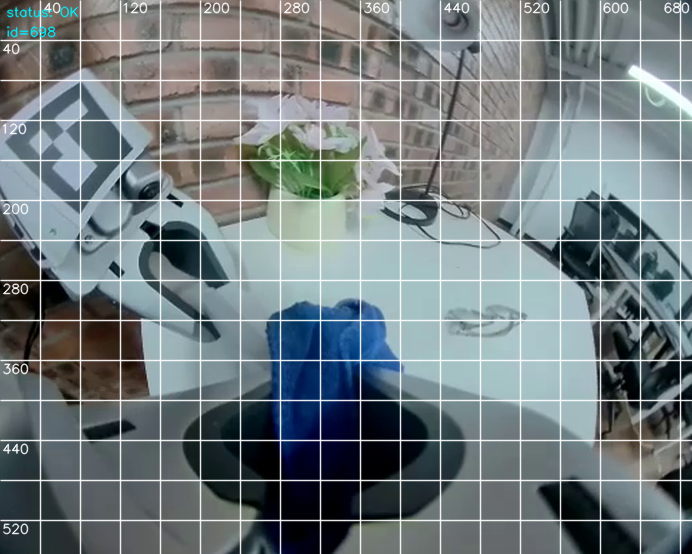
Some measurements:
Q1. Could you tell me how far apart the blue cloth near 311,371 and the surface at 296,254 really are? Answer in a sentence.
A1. They're about 21.6 centimetres apart.

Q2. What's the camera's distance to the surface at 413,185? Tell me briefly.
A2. Around 61.0 centimetres.

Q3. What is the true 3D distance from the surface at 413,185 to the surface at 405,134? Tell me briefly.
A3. Looks like 19.2 centimetres.

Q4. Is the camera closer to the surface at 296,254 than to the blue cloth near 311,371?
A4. No.

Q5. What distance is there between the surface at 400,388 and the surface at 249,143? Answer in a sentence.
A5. It's about 27.1 centimetres.

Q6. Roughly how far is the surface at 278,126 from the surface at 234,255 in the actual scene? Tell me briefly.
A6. Roughly 17.4 centimetres in a straight line.

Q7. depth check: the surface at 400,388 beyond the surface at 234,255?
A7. No.

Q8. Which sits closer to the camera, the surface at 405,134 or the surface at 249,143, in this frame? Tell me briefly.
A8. Going with the surface at 249,143.

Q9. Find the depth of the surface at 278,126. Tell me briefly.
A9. Somewhere near 18.0 centimetres.

